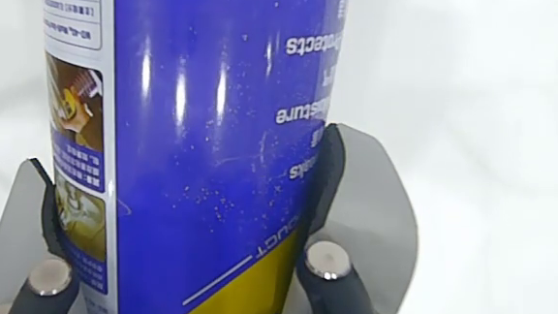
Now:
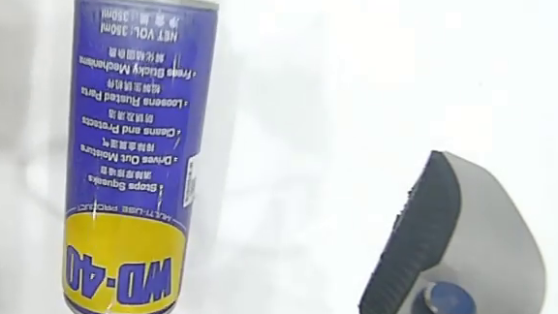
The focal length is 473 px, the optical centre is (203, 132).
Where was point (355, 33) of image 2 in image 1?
out of view
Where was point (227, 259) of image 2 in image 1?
hidden
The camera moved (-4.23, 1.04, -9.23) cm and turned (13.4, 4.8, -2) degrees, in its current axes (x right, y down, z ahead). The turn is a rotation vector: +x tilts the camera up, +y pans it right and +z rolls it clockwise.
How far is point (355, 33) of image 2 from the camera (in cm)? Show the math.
In image 1: out of view, so can't triangulate
Depth by eye ≈ 24.7 cm
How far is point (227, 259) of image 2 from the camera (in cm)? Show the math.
In image 1: hidden, so can't triangulate
Depth by eye ≈ 28.8 cm
